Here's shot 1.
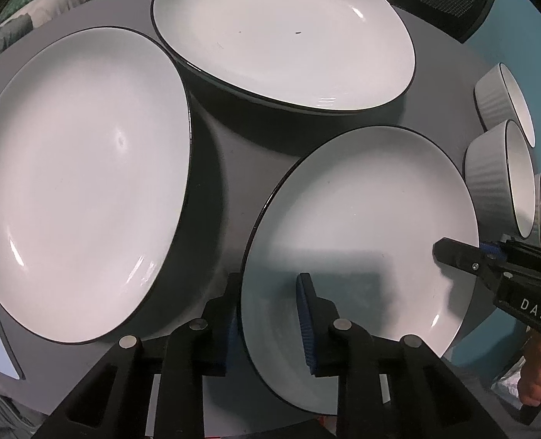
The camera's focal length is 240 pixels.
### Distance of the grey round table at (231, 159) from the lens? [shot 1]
112 millimetres

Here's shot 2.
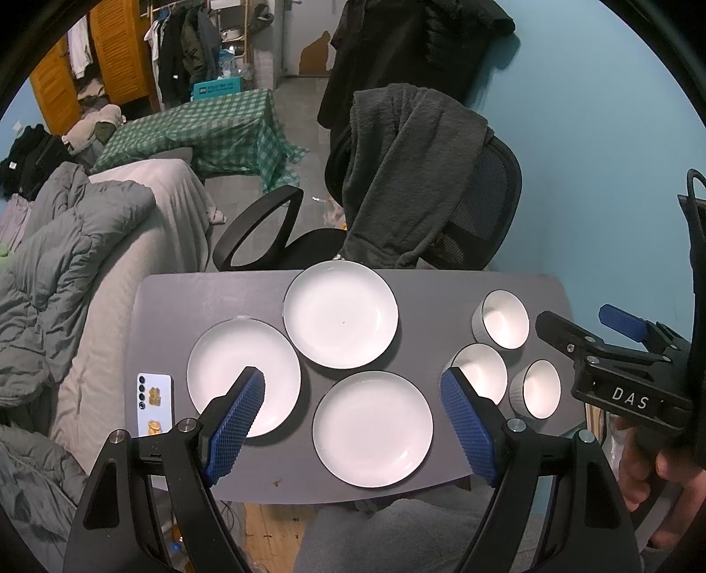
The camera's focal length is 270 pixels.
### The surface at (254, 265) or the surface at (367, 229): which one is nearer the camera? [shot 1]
the surface at (254, 265)

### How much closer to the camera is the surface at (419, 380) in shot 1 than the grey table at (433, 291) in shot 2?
410 millimetres

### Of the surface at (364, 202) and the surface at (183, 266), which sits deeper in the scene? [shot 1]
the surface at (364, 202)

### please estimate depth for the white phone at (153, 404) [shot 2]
312 millimetres

